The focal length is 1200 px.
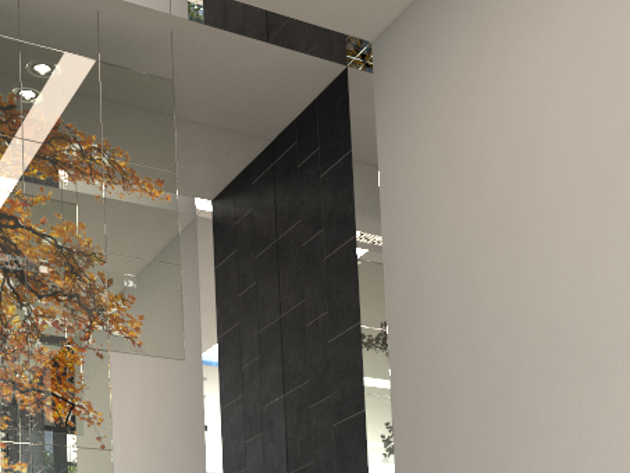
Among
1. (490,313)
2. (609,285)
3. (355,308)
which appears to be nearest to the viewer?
(609,285)

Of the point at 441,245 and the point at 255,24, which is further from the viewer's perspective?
the point at 255,24

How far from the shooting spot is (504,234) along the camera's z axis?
6.54 m

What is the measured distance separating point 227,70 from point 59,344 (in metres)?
2.36

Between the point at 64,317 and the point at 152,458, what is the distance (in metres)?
1.35

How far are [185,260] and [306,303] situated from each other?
860mm

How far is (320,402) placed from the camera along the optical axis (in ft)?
26.2

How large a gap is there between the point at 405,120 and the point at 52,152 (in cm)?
203

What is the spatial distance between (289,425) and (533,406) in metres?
2.66

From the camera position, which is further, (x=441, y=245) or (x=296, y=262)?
(x=296, y=262)

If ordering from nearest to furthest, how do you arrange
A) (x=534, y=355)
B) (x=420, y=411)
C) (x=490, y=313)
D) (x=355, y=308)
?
(x=534, y=355)
(x=490, y=313)
(x=420, y=411)
(x=355, y=308)

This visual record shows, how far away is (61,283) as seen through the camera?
6.97m

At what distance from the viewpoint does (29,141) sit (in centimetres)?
721

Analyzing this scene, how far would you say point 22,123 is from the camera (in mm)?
7234

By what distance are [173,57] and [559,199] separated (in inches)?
119

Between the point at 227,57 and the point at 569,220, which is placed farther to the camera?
the point at 227,57

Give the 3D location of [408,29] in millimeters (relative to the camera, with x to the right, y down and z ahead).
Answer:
(556, -1145, 7751)

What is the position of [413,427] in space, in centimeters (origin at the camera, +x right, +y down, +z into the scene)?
(56, 106, 696)

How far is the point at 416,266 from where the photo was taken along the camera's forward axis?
7236mm

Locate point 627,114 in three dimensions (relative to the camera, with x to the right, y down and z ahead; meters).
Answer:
(1.43, -0.53, 5.86)

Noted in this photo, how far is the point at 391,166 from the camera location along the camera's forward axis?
7671 millimetres

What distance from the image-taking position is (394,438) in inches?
281

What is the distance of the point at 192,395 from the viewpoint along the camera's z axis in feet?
26.7
